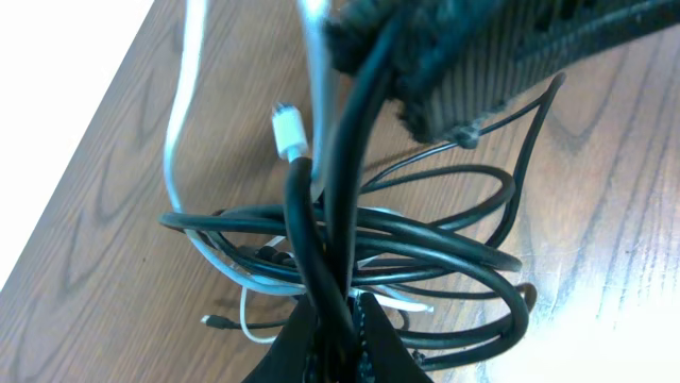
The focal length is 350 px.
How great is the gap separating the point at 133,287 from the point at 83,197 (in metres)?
0.150

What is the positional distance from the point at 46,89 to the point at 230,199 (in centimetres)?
27.7

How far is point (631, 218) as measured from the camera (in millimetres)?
267

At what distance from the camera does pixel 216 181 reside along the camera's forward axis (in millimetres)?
383

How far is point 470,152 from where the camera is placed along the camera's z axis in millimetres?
314

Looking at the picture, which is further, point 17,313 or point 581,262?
point 17,313

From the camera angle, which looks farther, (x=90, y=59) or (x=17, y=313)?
(x=90, y=59)

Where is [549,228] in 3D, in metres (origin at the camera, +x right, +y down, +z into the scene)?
(0.170, 0.030, 0.280)

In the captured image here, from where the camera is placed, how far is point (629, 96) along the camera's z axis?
0.291 meters

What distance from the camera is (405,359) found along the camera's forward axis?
0.201ft

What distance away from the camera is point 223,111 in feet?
1.336

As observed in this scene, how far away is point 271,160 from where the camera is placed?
1.215 ft

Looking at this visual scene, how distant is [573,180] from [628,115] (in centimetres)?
7.3

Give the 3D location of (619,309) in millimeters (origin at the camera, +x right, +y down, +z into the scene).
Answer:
(206, 87, 253)

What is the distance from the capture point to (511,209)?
0.288 m

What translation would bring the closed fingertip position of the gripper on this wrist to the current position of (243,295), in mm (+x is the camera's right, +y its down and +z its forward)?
(-95, 67, 240)

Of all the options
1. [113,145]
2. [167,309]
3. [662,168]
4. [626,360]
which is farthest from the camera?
[113,145]

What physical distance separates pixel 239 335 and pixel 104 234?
219 mm

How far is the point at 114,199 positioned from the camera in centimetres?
41.7

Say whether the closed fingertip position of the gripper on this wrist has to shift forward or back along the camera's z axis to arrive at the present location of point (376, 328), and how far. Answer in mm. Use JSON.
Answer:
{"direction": "back", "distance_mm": 23}

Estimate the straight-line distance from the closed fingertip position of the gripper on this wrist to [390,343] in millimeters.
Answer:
30

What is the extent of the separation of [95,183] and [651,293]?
0.577 metres

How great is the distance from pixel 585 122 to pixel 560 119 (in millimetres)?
20

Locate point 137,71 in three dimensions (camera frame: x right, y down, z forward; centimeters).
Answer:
(-28.0, -16.4, 46.8)

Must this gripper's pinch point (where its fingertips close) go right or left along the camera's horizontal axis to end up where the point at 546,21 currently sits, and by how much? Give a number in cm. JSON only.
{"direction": "right", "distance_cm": 2.6}

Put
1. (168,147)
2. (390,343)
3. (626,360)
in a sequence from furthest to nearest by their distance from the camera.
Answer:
(168,147) > (626,360) > (390,343)

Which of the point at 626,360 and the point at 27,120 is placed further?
the point at 27,120
